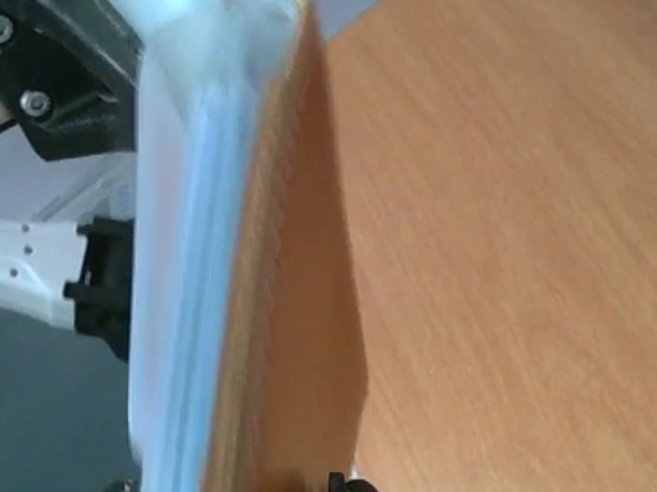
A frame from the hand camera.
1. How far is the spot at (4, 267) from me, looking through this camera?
about 43.8 centimetres
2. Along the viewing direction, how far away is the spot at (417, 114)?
about 58.0 centimetres
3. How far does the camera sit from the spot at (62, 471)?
about 60.1 centimetres
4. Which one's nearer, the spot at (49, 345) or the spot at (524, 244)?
the spot at (524, 244)
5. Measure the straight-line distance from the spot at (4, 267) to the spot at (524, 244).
about 33.8 centimetres
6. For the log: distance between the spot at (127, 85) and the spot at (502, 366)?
about 36.7 centimetres
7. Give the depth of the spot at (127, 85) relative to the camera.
about 12.9 centimetres
